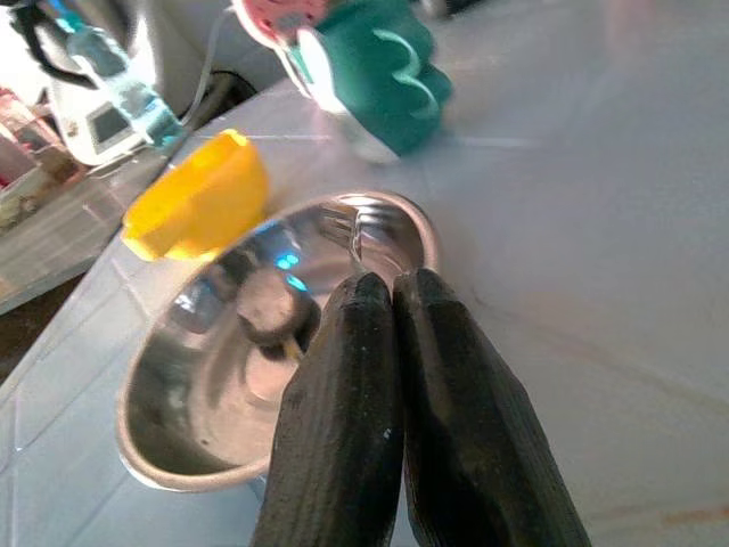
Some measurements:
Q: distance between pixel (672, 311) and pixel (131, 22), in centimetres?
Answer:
92.7 cm
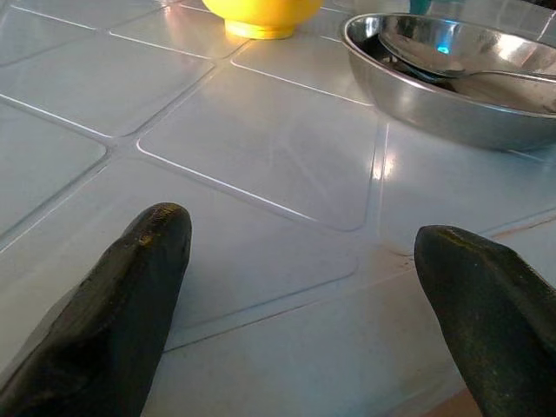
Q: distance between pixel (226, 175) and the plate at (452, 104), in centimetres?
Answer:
11.3 cm
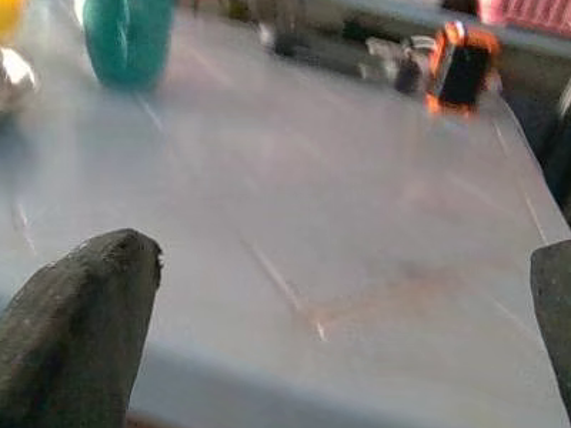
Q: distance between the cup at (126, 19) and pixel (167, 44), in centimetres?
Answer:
5.2 cm
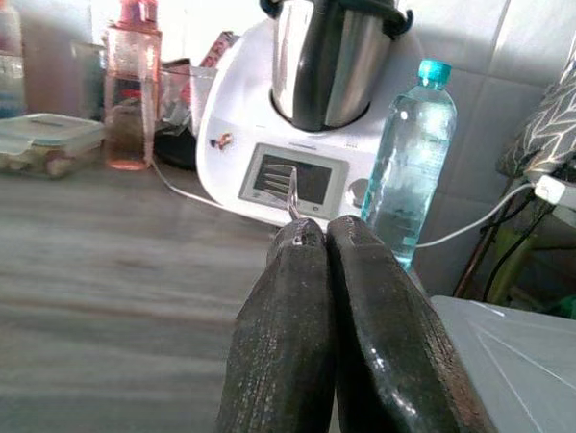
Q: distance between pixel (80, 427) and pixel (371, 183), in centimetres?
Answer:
32.3 cm
